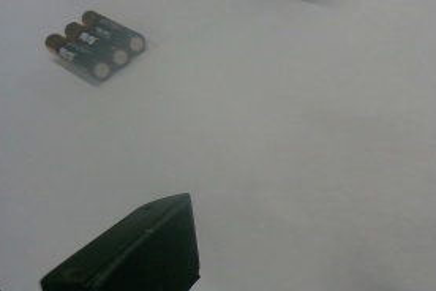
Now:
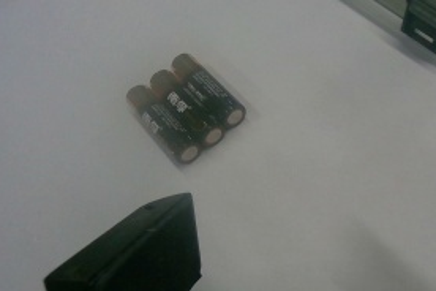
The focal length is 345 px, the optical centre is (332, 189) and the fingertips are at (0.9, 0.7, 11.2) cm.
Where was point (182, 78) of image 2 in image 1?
[91, 24]
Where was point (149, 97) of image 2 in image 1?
[64, 40]
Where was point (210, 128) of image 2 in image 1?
[115, 49]
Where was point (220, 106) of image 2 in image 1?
[122, 36]
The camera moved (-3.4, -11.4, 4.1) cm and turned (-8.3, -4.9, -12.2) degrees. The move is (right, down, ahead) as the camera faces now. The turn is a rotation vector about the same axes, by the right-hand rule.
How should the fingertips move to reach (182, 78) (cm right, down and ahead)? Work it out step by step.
Same point in image 1: (91, 24)
Lens distortion: small
With the camera's turn undone = (91, 24) rotated by (8.3, 4.9, 12.2) degrees = (159, -79)
Disparity in y = -79 - 78 = -157 px
Pixels from centre = -79 - 189 = -268 px
Depth = (focal length * move down - pixels from centre * move ahead) / disparity = (345 * (-11.4) - (-268) * 4.1) / (-157) = (-3933 - (-1098.8)) / (-157) = -2834.2 / (-157) = 18.1 cm
Right of the camera = (x - centre x) * depth / focal length = (182 - 332) * 18.1 / 345 = -7.9 cm
Down from the camera = (y - centre y) * depth / focal length = (78 - 189) * 18.1 / 345 = -5.8 cm
From the fingertips = (right, down, depth) - fingertips = (-7.9, -5.8, 18.1) - (0.9, 0.7, 11.2) = (-8.8, -6.5, 6.9) cm
If I closed now, would that point be between the fingertips? no
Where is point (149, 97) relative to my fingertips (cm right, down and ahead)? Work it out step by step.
Same point in image 1: (64, 40)
Lens distortion: small
With the camera's turn undone = (64, 40) rotated by (8.3, 4.9, 12.2) degrees = (131, -66)
Disparity in y = -66 - 97 = -163 px
Pixels from centre = -66 - 189 = -255 px
Depth = (focal length * move down - pixels from centre * move ahead) / disparity = (345 * (-11.4) - (-255) * 4.1) / (-163) = (-3933 - (-1045.5)) / (-163) = -2887.5 / (-163) = 17.7 cm
Right of the camera = (x - centre x) * depth / focal length = (149 - 332) * 17.7 / 345 = -9.4 cm
Down from the camera = (y - centre y) * depth / focal length = (97 - 189) * 17.7 / 345 = -4.7 cm
From the fingertips = (right, down, depth) - fingertips = (-9.4, -4.7, 17.7) - (0.9, 0.7, 11.2) = (-10.3, -5.4, 6.5) cm
If I closed now, would that point be between the fingertips? no
